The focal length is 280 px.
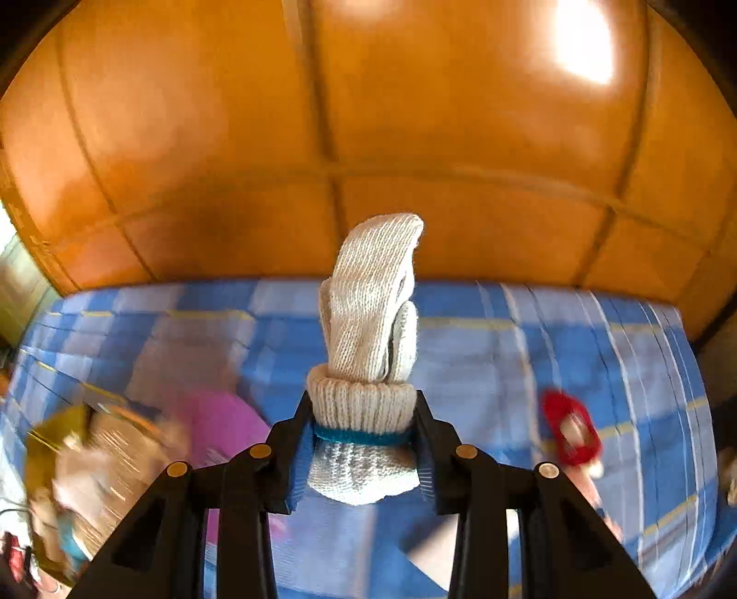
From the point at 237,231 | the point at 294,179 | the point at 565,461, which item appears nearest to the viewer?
the point at 565,461

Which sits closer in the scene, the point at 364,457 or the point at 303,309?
the point at 364,457

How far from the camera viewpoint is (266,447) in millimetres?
78

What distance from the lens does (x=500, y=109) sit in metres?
0.205

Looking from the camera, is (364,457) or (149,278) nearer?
(364,457)

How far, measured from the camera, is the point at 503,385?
11.42 inches

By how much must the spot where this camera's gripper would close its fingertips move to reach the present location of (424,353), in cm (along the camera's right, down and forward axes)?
(7.0, 0.0, 19.3)

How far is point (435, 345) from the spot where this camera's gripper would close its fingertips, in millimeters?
217

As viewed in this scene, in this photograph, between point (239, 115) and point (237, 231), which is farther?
point (237, 231)

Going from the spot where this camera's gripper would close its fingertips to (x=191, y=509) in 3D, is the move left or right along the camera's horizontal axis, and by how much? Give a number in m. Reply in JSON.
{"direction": "left", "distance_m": 0.047}

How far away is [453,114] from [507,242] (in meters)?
0.189

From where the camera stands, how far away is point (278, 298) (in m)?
0.386

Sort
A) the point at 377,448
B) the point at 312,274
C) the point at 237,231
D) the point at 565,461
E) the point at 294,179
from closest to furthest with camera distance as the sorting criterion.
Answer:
1. the point at 377,448
2. the point at 565,461
3. the point at 294,179
4. the point at 237,231
5. the point at 312,274

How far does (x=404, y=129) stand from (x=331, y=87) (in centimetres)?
8.7

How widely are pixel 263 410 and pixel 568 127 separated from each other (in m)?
0.471

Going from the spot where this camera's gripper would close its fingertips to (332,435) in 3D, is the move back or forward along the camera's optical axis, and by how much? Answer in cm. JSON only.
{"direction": "back", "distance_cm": 3.6}

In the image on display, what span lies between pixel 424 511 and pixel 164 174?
0.505 meters

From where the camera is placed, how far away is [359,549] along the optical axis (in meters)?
0.201

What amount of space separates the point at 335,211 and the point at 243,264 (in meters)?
0.177

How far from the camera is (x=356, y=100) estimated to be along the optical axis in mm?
219

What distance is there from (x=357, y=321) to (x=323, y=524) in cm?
22.6

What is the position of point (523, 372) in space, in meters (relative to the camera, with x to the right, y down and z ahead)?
(0.192, 0.060, 0.296)

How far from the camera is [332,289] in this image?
10.5cm

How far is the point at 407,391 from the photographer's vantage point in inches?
3.79

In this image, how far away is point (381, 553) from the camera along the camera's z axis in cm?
19.7

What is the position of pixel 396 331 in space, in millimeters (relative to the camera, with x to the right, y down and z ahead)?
(12, 4, 99)

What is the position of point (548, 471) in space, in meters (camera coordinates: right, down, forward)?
(0.055, 0.044, 0.061)
